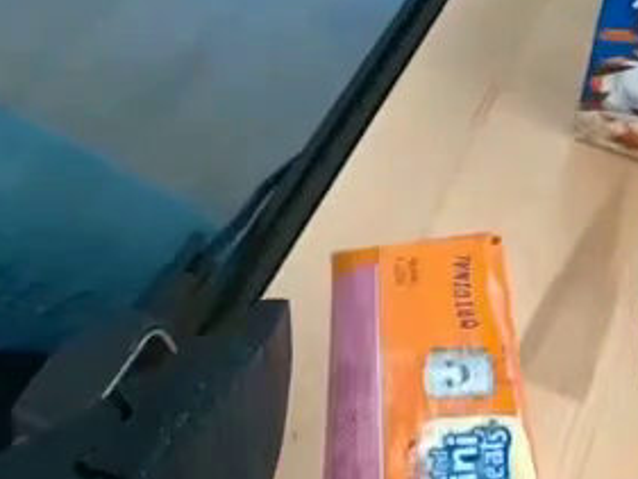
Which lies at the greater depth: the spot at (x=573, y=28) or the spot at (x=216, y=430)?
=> The spot at (x=573, y=28).
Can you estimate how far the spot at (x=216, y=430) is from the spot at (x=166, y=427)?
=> 0.010 m.
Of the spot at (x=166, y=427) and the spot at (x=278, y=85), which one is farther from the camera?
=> The spot at (x=278, y=85).
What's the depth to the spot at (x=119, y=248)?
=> 0.639 m.
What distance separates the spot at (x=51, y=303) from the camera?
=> 0.629 m.
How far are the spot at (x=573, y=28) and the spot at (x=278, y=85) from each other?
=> 1.247 m.
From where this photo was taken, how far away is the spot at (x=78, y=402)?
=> 0.231 m.
